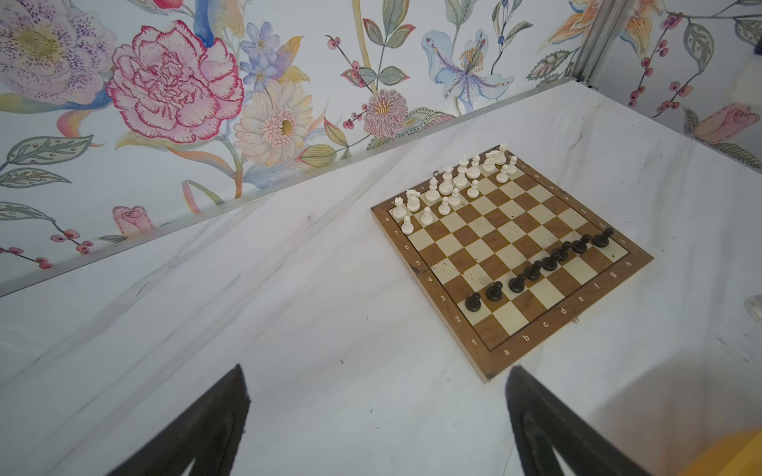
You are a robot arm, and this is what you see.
> How far in the gripper's pointing direction does the white plastic pawn located at [472, 192] lie beyond the fingertips? (Unit: centimeters) A rough figure will do. Return JSON.
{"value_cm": 29}
> How far must you still advance to be level with the board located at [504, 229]? (Unit: centimeters) A rough figure will do. Return JSON.
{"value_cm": 24}
> sideways offset the white plastic pawn located at [472, 192] vs gripper
(Unit: centimeters) A rough figure will do. Return JSON. Count right as positive.
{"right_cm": 14}
